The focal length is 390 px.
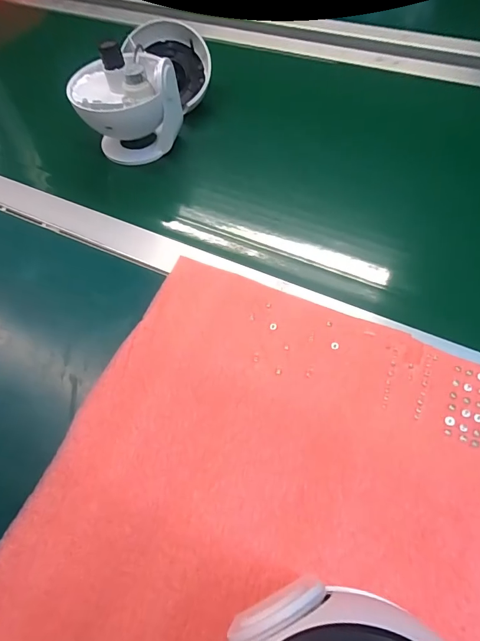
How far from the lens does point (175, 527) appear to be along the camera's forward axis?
256 mm

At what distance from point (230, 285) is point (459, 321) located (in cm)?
71.6

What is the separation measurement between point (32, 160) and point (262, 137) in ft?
3.159

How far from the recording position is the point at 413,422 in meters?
0.281

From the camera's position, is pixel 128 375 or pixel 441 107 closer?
pixel 128 375

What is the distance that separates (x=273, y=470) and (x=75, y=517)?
138mm

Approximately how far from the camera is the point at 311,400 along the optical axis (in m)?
0.294

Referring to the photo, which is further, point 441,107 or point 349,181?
point 349,181

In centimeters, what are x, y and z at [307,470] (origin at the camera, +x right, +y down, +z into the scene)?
(4.7, 10.3, 26.8)

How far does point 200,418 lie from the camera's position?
0.293 meters

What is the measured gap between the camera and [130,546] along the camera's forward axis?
0.827 ft

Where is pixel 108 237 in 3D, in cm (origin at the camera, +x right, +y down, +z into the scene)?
(-14.2, -9.0, 42.2)

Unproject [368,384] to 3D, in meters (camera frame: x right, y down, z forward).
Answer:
(0.098, 0.049, 0.296)

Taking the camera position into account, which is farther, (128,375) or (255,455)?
(128,375)

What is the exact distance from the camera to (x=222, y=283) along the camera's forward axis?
1.173 ft

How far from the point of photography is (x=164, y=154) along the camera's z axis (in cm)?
48.3

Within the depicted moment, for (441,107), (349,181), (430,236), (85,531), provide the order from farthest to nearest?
(430,236), (349,181), (441,107), (85,531)

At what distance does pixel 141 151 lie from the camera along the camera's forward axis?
49.2 centimetres

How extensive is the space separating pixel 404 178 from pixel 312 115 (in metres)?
0.220

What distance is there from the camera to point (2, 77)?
1.080 metres

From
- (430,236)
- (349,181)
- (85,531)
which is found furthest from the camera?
(430,236)

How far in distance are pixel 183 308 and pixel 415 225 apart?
0.654 metres

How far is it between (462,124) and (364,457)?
0.624 metres
